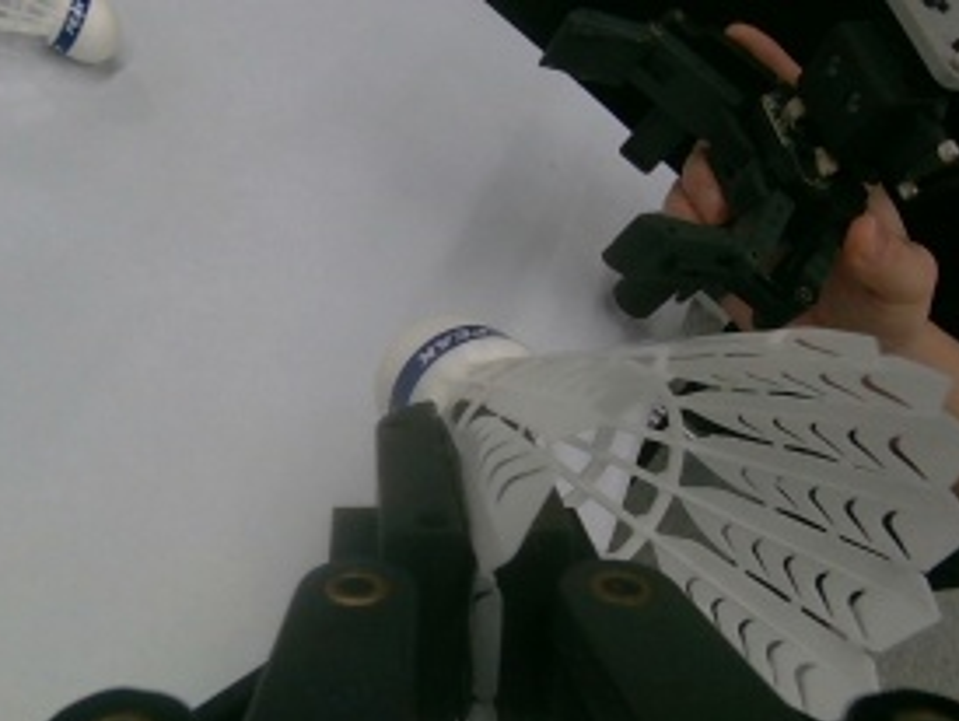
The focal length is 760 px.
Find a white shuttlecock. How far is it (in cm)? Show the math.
Position in the image: (754, 456)
Opposite edges: (408, 333), (929, 566)
Span in the image = sqrt((929 - 408)^2 + (566 - 333)^2) = 571 px
Actual span ≈ 10.2 cm
Depth = focal length * actual span / span in the image = 760 * 10.2 / 571 = 13.6 cm
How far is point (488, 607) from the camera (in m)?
0.080
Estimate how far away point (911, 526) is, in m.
0.123
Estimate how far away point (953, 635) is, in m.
1.577
